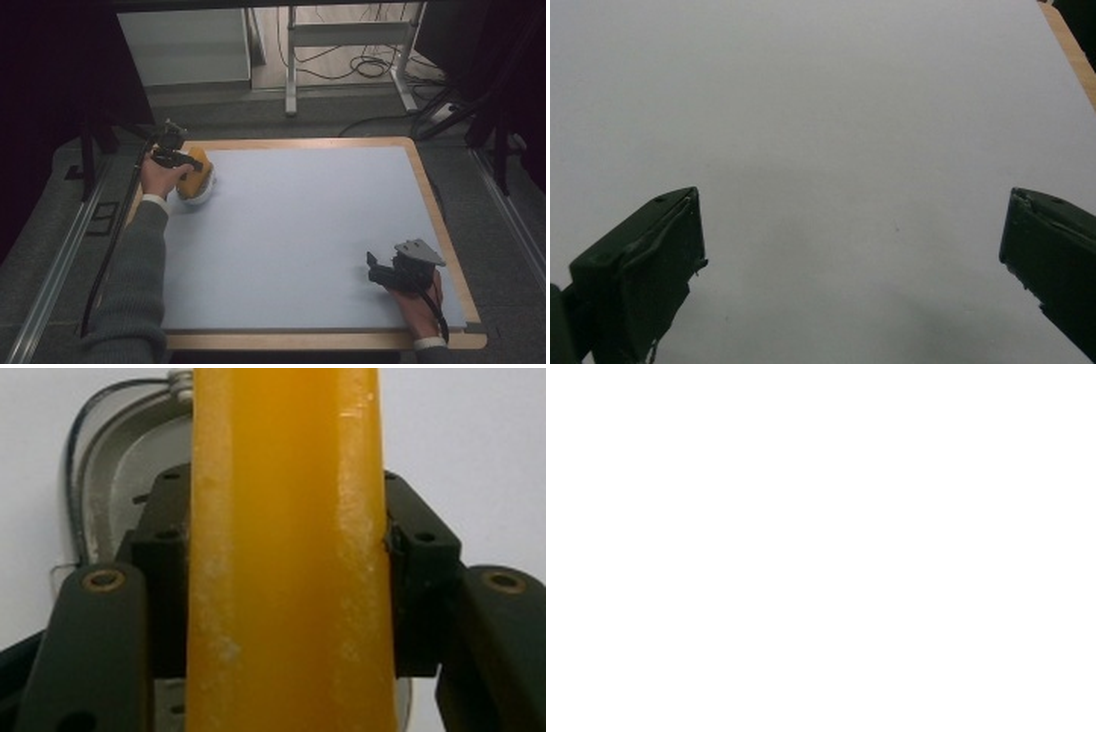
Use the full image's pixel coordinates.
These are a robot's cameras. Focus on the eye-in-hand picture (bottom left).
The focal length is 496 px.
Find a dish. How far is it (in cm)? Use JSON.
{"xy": [119, 471], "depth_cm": 15.8}
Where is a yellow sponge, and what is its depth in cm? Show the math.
Position in the image: (285, 471)
Edge pixels: (192, 521), (385, 521)
Size in pixels = 385 - 192 = 193 px
Real size ≈ 3.2 cm
Depth = focal length × real size / size in pixels = 496 × 3.2 / 193 = 8.2 cm
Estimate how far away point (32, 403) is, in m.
0.184
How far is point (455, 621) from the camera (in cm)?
7.6
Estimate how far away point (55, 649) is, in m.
0.062
